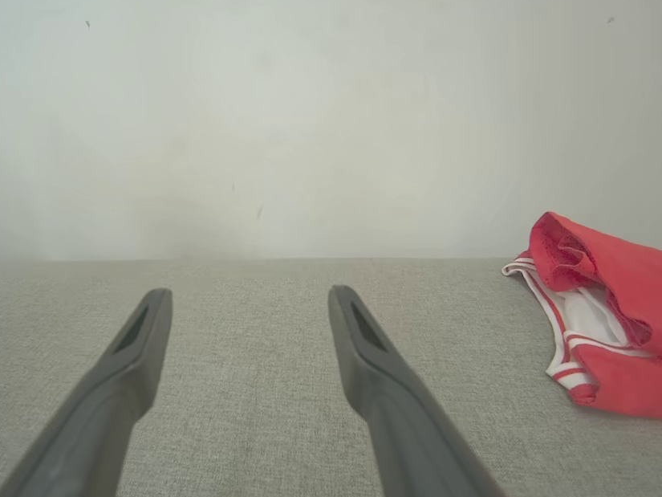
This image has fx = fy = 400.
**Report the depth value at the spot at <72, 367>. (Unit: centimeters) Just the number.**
22

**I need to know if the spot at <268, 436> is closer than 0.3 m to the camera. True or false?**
True.

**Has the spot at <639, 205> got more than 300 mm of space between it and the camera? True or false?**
True.

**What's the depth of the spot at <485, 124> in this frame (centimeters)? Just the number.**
49

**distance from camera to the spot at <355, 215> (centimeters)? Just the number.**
54

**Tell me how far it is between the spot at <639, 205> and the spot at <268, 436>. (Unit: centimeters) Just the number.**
54

